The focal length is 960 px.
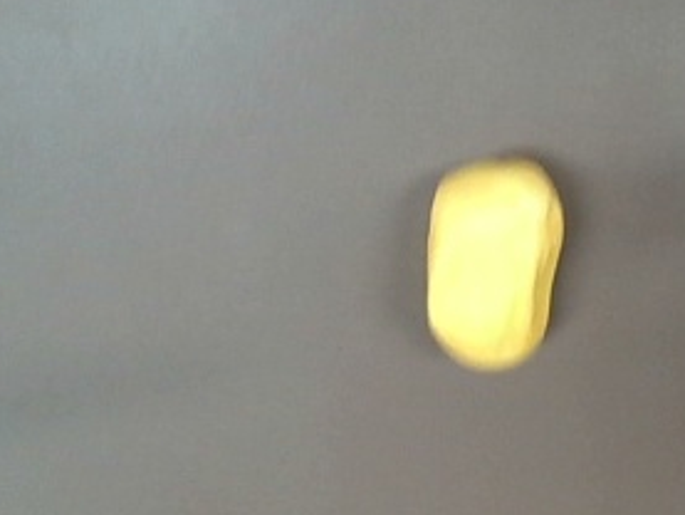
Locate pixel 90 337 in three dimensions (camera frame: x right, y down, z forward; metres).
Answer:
(-0.119, 0.040, 0.488)

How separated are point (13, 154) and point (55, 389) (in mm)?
115

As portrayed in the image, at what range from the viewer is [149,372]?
1.601ft

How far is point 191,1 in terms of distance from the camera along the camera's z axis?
1.426 ft

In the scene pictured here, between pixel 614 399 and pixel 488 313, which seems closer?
pixel 488 313

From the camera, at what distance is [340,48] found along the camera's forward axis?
429mm

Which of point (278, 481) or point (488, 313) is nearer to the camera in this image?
point (488, 313)

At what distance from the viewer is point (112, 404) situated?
49.7 centimetres

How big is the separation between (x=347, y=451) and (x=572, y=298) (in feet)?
0.45

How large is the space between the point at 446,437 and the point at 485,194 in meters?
0.14

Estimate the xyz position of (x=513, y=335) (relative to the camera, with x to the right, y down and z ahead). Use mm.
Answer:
(74, 34, 410)

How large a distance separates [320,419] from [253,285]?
74 mm

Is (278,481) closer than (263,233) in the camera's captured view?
No

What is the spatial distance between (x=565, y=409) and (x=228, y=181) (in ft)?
0.62

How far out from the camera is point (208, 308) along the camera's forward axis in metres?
0.47

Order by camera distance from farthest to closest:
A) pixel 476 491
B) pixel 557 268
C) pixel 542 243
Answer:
1. pixel 476 491
2. pixel 557 268
3. pixel 542 243

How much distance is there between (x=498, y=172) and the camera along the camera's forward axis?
402mm

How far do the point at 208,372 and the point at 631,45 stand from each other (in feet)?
0.82

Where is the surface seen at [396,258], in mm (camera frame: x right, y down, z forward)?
(26, 1, 450)

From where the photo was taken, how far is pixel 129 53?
0.45 m

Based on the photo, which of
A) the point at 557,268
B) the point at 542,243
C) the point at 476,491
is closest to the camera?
the point at 542,243

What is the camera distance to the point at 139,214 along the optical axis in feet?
1.53

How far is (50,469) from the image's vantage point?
51.3 centimetres
